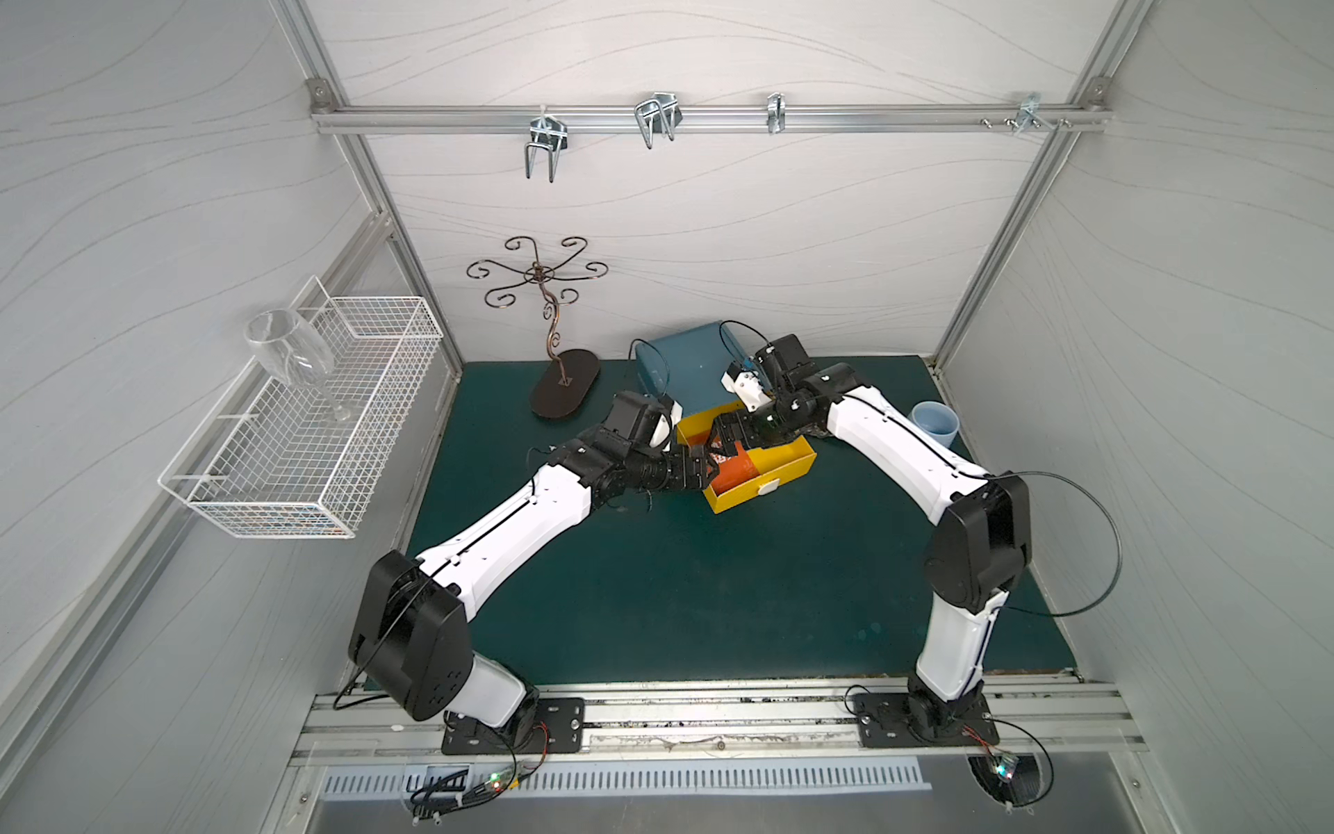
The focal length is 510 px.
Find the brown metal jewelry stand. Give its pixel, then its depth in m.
(567, 377), 1.170 m
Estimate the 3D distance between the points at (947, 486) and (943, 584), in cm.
10.6
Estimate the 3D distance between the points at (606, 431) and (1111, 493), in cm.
78.3
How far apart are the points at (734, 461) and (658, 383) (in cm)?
19.1
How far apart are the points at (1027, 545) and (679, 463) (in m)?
0.415
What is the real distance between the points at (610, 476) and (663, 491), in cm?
14.5
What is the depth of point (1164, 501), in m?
0.705
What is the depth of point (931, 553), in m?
0.530
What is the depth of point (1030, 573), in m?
0.964
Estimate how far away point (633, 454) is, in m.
0.675
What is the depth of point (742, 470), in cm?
87.1
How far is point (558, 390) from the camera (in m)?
1.167
